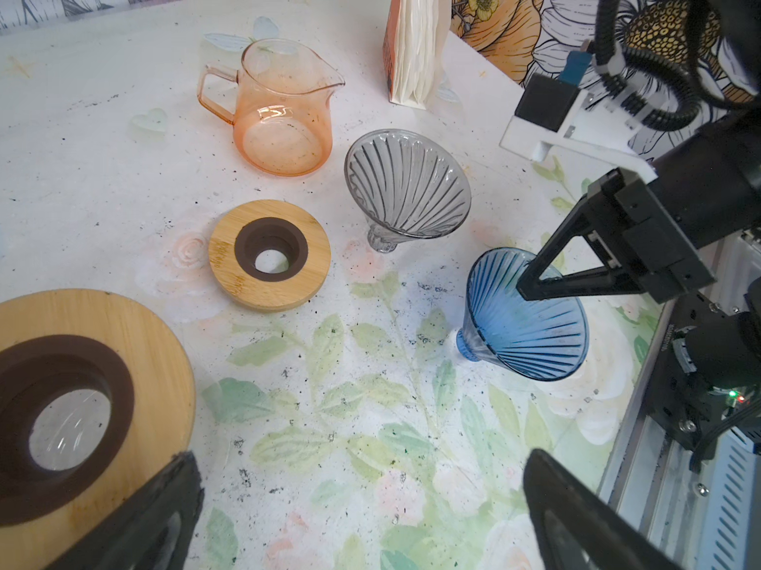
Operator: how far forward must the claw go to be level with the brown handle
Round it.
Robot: 30 cm
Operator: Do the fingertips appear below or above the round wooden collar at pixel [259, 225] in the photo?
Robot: below
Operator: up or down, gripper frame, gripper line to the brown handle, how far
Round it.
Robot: up by 8 cm
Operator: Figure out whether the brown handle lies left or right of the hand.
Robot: left
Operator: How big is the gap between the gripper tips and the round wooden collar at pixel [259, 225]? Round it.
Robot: 24 cm
